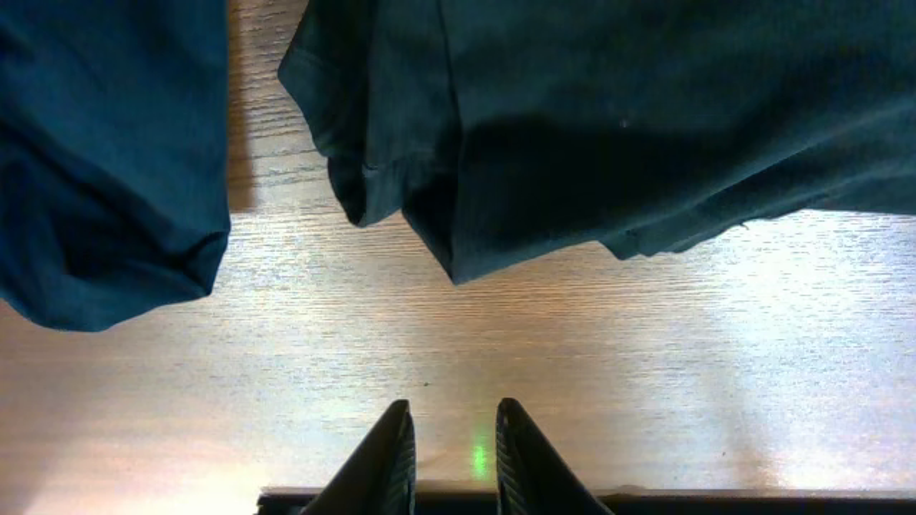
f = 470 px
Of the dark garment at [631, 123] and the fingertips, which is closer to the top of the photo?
The dark garment at [631, 123]

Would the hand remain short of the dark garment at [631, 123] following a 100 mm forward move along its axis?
No

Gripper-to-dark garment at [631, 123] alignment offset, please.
Right 50 mm, then up 48 mm

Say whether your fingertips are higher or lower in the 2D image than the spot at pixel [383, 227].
Lower

